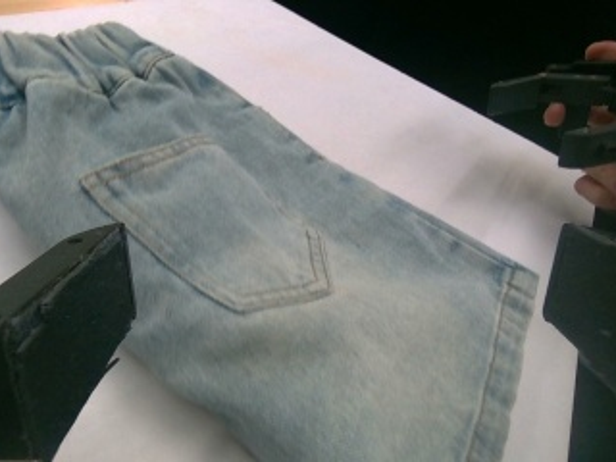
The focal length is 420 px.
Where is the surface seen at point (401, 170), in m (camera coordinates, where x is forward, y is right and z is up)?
(0.357, 0.079, 0.052)

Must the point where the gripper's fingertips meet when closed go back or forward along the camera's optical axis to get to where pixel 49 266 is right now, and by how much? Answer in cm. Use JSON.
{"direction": "back", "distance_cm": 4.4}

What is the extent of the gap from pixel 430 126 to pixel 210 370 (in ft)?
1.158

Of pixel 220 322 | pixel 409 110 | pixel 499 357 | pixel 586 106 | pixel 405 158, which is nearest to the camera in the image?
pixel 220 322

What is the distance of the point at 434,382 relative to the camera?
20.4cm

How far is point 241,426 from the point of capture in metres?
0.157

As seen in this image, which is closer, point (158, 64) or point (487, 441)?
point (487, 441)

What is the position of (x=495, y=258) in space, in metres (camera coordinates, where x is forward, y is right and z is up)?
(0.280, 0.124, -0.018)

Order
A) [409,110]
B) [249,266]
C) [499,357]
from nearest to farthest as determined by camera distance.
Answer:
[249,266]
[499,357]
[409,110]

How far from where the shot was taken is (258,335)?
0.166 meters

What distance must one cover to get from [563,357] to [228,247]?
21.8 cm

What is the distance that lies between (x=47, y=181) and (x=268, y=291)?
0.114m

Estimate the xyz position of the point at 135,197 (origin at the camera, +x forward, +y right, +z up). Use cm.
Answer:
(18.9, -7.9, 1.6)

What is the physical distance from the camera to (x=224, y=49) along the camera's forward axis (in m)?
0.415

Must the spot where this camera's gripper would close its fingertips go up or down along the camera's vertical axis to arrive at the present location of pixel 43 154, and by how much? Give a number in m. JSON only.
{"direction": "up", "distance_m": 0.043}

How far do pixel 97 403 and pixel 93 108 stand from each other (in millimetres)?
149

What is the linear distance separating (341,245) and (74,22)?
32.5 cm

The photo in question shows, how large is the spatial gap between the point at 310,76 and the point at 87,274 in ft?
1.303

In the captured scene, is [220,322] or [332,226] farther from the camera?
[332,226]

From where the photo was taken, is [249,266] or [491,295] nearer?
[249,266]

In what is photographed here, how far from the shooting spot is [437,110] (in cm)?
46.0

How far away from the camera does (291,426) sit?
0.511 ft

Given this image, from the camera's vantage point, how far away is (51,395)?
0.206ft

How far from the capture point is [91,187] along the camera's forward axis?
0.185 metres

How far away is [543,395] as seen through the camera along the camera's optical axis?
9.35 inches

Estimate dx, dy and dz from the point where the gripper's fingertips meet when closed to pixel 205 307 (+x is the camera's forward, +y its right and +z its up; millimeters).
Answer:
(53, -48, -24)

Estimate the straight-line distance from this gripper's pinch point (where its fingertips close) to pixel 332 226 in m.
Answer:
0.142
